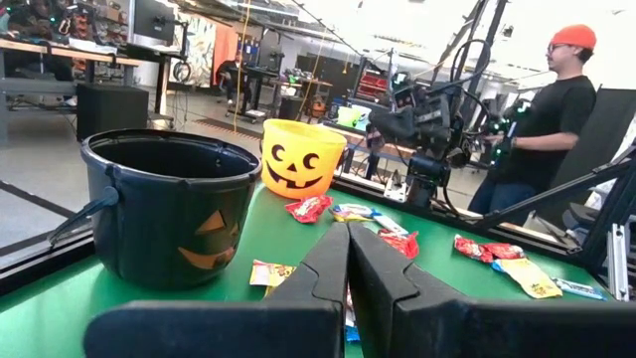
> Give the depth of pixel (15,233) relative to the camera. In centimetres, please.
Around 170.1 centimetres.
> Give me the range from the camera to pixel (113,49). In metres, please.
3.164 metres from the camera.
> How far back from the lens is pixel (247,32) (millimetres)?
The depth is 4658 millimetres.
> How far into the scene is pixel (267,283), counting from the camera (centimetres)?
Somewhere near 37.1 centimetres.
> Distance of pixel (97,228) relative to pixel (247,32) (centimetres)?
Approximately 496.3 centimetres.
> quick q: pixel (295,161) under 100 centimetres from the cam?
yes
